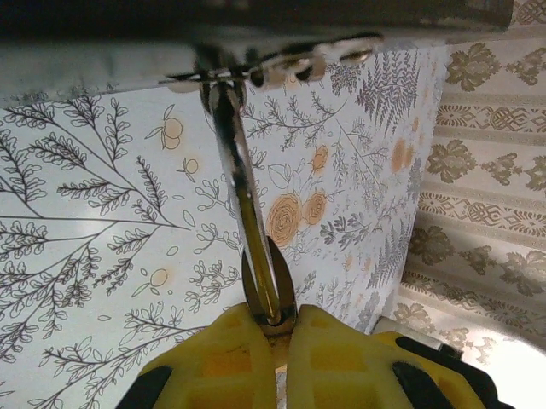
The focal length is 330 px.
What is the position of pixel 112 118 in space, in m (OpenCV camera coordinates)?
(-0.061, -0.032, 0.123)

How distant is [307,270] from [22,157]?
0.211 meters

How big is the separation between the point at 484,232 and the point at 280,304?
52.4cm

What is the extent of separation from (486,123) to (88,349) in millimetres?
559

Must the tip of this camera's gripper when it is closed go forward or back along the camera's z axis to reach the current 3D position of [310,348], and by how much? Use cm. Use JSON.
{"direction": "back", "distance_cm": 2.4}

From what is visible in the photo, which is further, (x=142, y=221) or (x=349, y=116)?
(x=349, y=116)

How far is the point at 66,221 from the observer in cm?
11.9

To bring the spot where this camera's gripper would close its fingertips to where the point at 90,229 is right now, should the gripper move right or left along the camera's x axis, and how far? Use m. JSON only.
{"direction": "left", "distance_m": 0.073}

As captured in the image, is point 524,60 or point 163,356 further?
point 524,60

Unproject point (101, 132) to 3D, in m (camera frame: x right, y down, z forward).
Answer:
(-0.064, -0.027, 0.122)

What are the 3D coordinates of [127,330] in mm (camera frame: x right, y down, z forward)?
(-67, 57, 150)

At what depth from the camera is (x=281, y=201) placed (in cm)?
22.3

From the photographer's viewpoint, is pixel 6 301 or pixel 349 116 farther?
pixel 349 116

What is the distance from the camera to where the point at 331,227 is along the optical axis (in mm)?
289

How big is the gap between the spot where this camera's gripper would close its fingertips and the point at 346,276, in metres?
0.263

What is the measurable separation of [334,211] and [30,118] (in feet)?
0.746

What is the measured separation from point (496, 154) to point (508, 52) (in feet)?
0.473

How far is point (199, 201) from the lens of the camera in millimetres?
166

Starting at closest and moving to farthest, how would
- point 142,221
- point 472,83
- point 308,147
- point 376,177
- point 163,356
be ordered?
point 163,356, point 142,221, point 308,147, point 376,177, point 472,83

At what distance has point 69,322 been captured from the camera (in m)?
0.128

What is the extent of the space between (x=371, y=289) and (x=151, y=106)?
0.363 meters

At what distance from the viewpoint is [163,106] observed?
139 mm

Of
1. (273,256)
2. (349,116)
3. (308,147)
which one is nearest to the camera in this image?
(273,256)

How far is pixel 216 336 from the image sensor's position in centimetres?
7.5

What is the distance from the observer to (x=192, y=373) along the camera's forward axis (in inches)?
2.42

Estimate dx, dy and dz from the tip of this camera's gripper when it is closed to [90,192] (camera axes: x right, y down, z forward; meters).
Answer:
(-0.071, -0.039, 0.029)

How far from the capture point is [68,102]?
111mm
